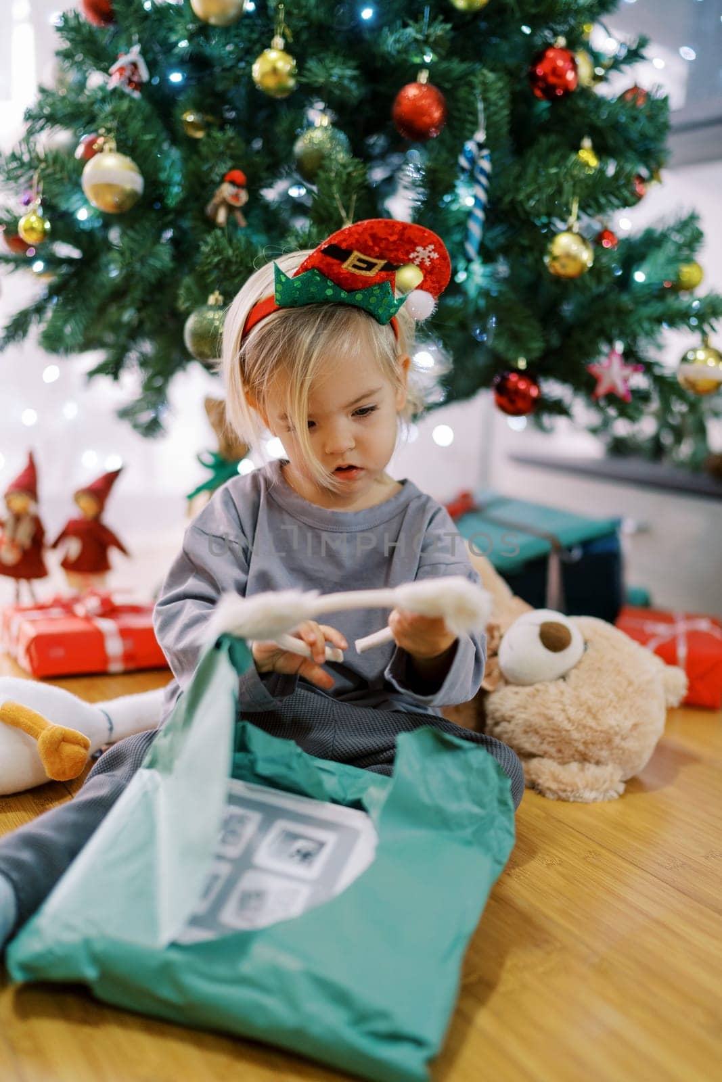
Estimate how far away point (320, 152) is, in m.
0.971
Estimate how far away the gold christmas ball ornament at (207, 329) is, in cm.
98.0
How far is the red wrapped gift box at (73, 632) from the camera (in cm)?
118.7
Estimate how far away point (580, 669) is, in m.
0.964
